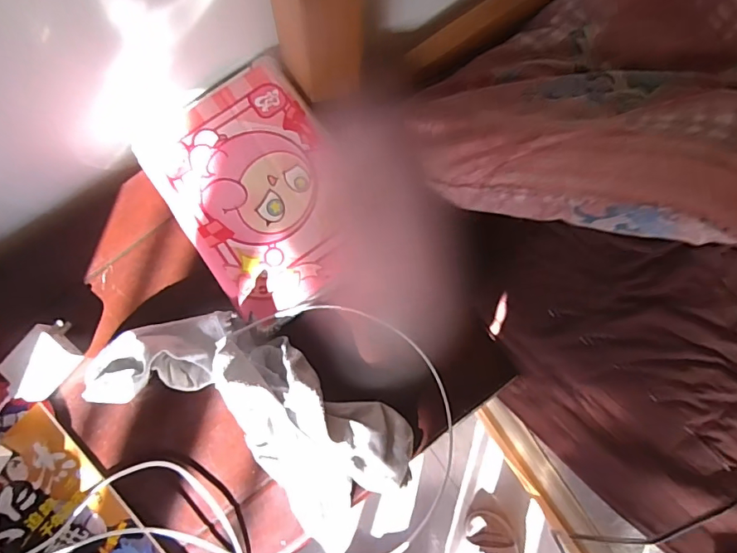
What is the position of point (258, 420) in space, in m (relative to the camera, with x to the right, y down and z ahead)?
(-0.100, 0.130, 0.422)

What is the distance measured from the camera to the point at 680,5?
655mm

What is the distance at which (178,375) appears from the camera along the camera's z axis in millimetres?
433

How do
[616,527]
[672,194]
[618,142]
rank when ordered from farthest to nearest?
[616,527], [618,142], [672,194]

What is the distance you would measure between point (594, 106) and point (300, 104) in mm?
308

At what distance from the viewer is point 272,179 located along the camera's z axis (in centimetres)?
47.3

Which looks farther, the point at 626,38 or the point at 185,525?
the point at 626,38

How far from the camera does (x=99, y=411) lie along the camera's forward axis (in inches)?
17.43

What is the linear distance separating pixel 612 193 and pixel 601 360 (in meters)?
0.352

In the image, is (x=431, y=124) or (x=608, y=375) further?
(x=608, y=375)

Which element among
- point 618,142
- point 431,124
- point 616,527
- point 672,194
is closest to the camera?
point 672,194

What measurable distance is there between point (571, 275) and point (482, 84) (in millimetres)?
295

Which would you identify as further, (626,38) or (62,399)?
(626,38)

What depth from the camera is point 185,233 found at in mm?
467

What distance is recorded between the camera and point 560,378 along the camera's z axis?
2.285 feet

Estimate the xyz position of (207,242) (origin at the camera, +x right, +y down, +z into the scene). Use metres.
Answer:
(-0.157, -0.033, 0.461)

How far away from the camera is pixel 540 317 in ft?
2.312

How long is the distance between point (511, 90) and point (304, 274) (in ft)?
1.129

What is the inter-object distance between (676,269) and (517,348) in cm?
25.1

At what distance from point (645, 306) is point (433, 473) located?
50.9cm

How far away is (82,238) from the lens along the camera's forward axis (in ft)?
1.830

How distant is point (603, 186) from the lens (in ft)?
1.409

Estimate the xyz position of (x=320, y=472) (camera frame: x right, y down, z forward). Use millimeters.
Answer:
(-44, 175, 417)
